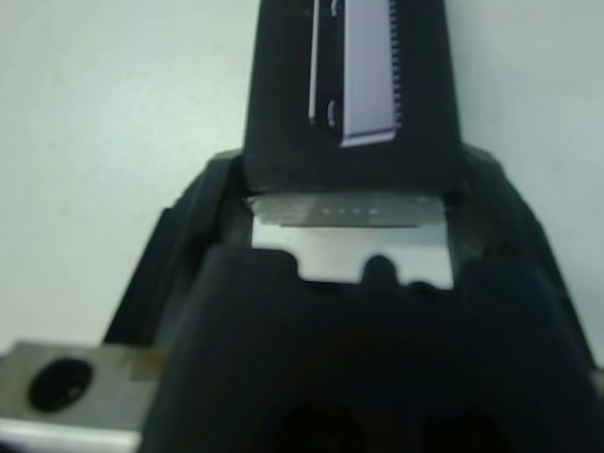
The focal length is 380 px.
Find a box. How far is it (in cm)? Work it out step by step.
Position in the image: (353, 131)
Opposite edges: (254, 57), (450, 57)
Size in the image = 450 - 254 = 196 px
Real size ~ 5.5 cm
Distance from the camera = focal length * real size / size in the image = 380 * 5.5 / 196 = 10.7 cm
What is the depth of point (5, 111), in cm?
16.2
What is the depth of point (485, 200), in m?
0.08
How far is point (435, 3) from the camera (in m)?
0.11
